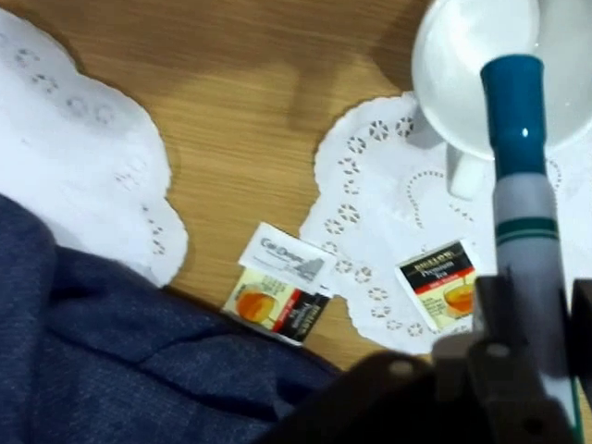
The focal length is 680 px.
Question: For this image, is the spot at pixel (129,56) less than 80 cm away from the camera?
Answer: yes

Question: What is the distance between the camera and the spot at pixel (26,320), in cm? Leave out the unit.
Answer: 45.3

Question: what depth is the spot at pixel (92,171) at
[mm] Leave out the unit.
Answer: 447

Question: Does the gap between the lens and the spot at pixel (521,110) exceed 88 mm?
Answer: yes

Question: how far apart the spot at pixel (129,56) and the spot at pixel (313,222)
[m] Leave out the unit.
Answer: 0.145

